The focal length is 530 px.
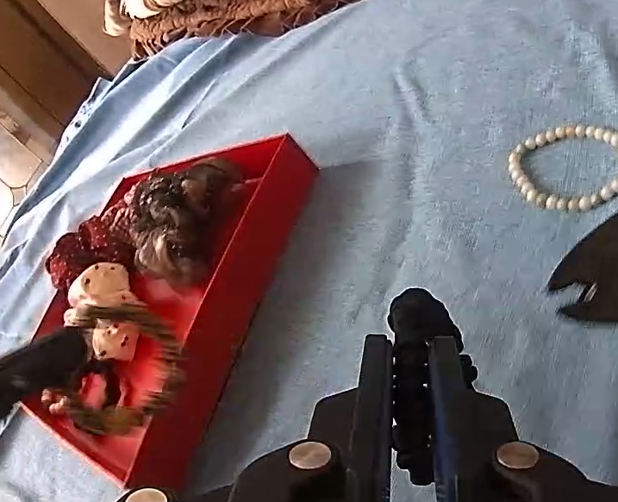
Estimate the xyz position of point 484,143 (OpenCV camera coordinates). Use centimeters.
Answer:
(9.4, -5.8, 27.0)

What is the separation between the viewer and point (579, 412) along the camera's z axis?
0.163 metres

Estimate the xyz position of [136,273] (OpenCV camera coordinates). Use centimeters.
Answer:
(-14.3, 2.0, 42.2)

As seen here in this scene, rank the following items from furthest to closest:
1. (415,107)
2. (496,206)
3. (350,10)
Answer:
(350,10) → (415,107) → (496,206)

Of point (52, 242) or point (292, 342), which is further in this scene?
point (52, 242)

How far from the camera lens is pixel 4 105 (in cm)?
113.5

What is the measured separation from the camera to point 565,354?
17.9 centimetres

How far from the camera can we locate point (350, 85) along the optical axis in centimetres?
39.8

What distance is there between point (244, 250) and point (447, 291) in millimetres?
126

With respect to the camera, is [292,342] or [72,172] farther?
[72,172]

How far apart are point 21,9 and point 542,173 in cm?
138.0

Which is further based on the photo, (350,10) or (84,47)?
(84,47)

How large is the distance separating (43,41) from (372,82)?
1.181 meters

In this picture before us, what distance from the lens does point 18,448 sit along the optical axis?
40.4 centimetres

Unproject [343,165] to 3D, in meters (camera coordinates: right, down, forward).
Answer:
(0.022, -0.056, 0.341)

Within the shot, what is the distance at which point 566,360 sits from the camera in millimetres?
178

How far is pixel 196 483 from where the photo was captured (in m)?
0.260

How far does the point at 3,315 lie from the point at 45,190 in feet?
0.865

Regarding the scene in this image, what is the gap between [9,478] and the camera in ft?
1.261

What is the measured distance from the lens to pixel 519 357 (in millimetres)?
192

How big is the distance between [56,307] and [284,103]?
0.899ft

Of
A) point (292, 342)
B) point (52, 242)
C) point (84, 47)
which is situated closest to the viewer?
point (292, 342)
